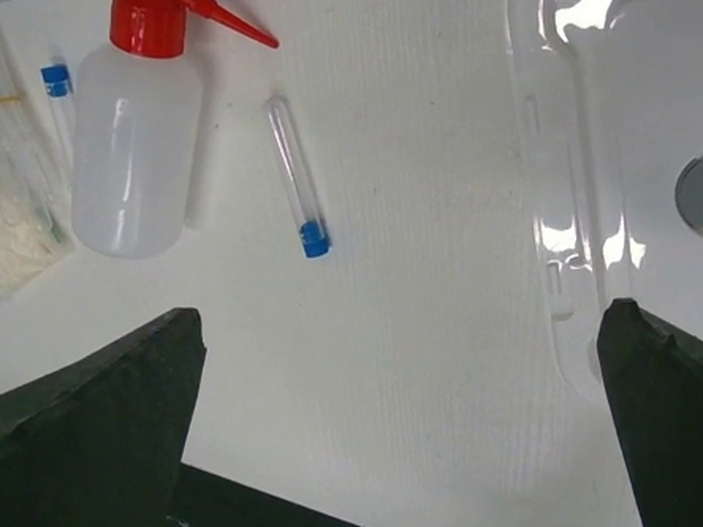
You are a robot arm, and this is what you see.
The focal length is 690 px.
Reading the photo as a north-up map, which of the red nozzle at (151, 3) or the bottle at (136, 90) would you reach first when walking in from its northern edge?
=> the red nozzle
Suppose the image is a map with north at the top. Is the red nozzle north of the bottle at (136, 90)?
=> yes
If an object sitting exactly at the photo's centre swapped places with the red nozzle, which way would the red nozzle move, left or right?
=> right
